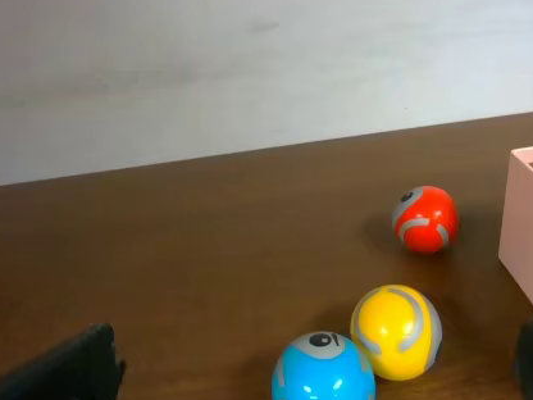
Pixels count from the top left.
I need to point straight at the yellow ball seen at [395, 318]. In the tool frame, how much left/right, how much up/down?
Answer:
Move 1.7 in to the right and 4.1 in down.
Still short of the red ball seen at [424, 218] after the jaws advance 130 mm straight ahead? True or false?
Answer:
True
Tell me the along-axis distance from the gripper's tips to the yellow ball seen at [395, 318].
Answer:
It's 4.8 in.
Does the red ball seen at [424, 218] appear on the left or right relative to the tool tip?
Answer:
Right!
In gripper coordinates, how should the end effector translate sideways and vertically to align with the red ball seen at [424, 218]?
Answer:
In the tool frame, pointing the fingers straight at the red ball seen at [424, 218] calls for a shift of 3.4 in to the right and 3.9 in down.
